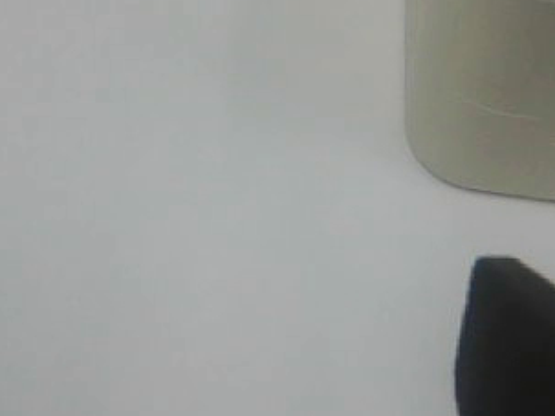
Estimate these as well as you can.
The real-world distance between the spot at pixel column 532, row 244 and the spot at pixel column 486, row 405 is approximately 11.7 inches.
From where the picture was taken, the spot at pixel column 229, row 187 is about 15.8 inches away.
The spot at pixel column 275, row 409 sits 14.0 inches from the camera.
